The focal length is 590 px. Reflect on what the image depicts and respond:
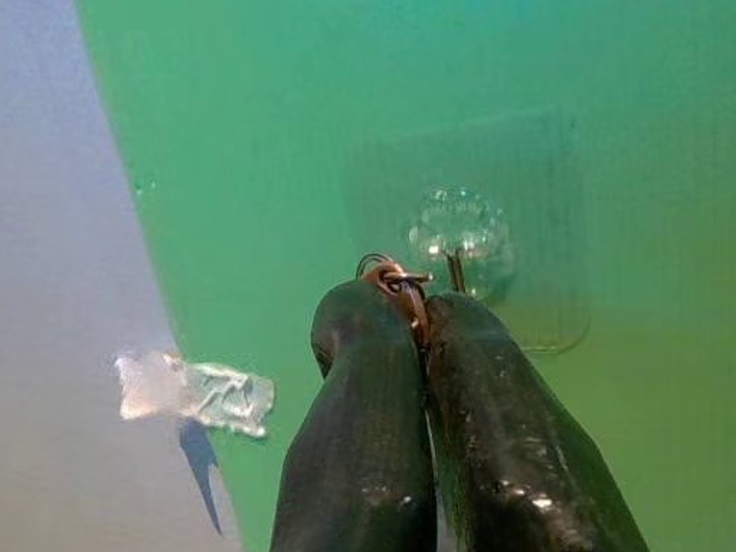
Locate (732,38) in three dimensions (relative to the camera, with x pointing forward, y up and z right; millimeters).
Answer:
(106, 43, 67)

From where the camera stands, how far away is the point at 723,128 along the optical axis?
0.11m

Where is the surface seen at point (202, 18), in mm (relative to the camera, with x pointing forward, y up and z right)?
(147, 65, -42)

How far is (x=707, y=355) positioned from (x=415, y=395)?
0.09 meters

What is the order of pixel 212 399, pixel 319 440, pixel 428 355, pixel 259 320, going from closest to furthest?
pixel 319 440, pixel 428 355, pixel 259 320, pixel 212 399

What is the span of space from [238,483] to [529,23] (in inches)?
6.70

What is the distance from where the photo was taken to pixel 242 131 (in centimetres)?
15.3

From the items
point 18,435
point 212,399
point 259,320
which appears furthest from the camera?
point 18,435

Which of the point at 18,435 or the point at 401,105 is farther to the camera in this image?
the point at 18,435

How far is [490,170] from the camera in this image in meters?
0.13

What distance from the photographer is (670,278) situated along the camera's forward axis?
0.406 feet

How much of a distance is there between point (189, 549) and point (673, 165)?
0.23 meters

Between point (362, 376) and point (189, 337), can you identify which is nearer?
point (362, 376)

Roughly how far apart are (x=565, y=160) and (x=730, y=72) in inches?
1.30

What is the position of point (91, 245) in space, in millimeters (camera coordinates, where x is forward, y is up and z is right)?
(200, 10, -94)

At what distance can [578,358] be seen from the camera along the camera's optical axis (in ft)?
0.45

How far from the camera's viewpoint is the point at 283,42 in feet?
0.46

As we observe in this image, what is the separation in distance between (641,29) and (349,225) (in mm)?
77

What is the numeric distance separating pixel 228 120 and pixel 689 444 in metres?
0.14

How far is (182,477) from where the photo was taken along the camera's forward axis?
0.737 feet

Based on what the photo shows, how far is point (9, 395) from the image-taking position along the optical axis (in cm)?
25.8

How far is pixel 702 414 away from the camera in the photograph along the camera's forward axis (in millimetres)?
131

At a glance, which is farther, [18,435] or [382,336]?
[18,435]
